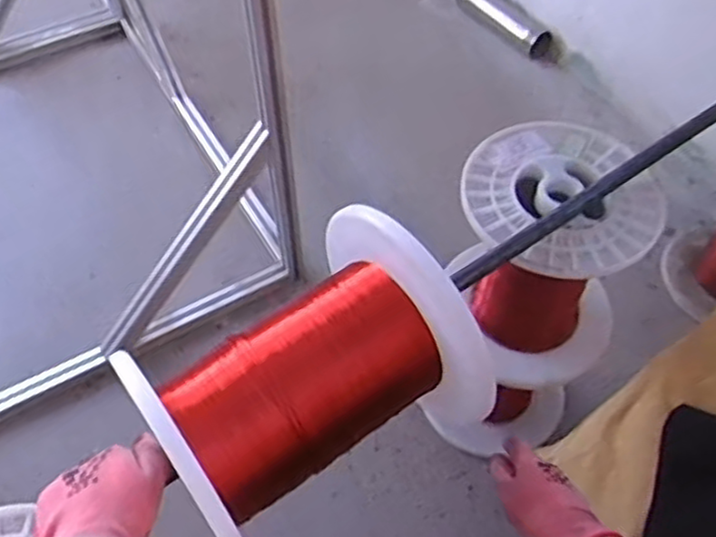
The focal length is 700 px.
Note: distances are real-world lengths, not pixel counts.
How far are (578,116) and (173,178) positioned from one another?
79.6 centimetres

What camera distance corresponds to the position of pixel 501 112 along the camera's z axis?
1.500 m

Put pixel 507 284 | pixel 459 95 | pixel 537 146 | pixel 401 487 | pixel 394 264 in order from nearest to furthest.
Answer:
pixel 394 264, pixel 537 146, pixel 507 284, pixel 401 487, pixel 459 95

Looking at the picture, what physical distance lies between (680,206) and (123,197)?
99.8cm

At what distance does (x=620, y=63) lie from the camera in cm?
136.3

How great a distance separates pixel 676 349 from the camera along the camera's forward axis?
2.384ft

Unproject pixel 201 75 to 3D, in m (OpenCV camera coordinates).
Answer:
(-0.333, -0.412, 1.499)

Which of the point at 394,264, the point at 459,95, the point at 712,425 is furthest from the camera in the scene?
the point at 459,95

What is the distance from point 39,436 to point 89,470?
55.6 cm

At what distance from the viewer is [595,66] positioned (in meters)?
1.407

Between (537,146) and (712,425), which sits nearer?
(712,425)

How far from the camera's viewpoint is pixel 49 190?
4.392 ft

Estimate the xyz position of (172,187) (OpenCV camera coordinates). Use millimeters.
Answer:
(-335, -147, 1272)

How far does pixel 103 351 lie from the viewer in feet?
3.420

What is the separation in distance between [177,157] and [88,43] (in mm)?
406

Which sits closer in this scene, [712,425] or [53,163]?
[712,425]

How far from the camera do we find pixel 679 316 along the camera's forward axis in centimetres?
112.9

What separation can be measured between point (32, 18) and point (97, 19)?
0.129m

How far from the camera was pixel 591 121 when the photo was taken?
1374 mm

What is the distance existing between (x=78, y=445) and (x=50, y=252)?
15.57 inches

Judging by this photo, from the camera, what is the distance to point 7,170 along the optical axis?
1.400 m

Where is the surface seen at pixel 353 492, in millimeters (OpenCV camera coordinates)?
(-6, 307, 964)

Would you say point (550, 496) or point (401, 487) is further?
point (401, 487)
